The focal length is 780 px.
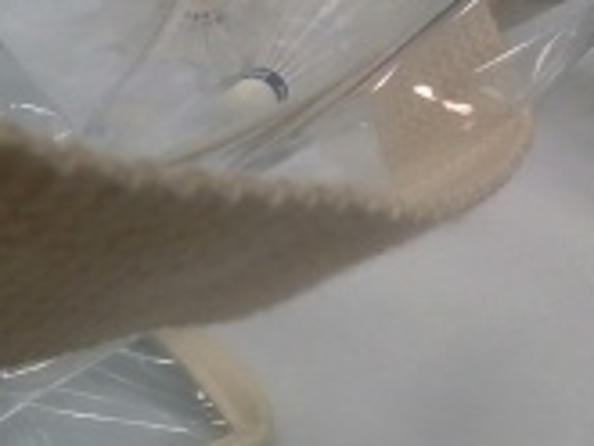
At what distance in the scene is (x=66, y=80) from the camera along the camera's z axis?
29.3cm

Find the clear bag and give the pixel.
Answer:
[91,62]

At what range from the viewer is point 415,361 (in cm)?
21.4

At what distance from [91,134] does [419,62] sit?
0.159m

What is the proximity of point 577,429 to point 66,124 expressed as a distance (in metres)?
0.189

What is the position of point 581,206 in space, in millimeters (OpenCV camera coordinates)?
(106, -5, 299)

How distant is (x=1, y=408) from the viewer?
167 mm

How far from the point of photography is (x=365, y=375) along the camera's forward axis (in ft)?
0.674

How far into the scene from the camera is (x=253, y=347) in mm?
205

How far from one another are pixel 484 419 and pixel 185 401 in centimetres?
7.9

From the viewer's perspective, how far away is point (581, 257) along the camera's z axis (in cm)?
27.2

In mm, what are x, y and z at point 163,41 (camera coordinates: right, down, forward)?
(-56, -76, 334)

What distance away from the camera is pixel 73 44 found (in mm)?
315

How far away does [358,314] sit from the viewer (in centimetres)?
22.4
